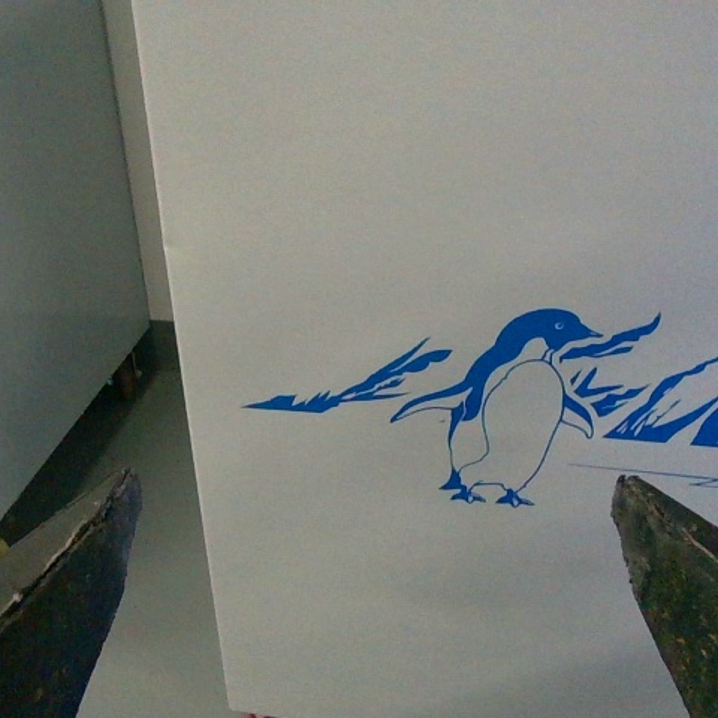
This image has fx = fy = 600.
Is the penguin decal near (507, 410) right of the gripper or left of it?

right

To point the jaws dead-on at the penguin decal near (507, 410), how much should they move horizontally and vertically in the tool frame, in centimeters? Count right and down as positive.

(9.3, 11.5)

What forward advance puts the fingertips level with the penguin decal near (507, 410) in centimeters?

19.5

